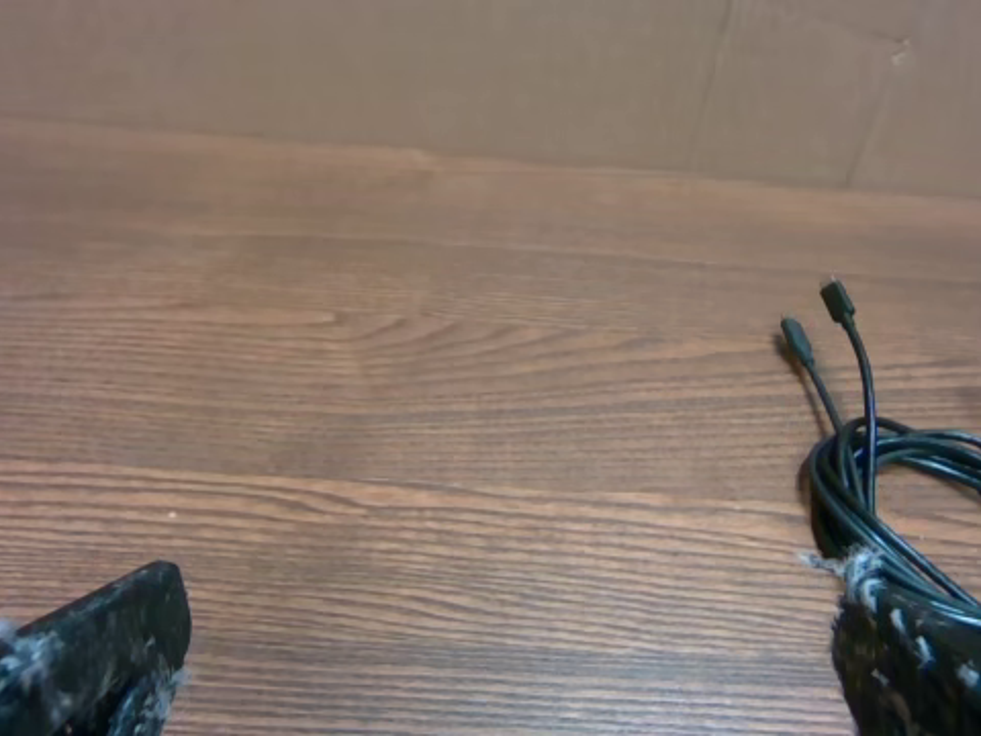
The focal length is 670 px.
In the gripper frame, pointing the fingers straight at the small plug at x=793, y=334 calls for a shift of 6 inches to the right and 3 inches down.
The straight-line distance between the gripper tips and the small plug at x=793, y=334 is 13 inches.
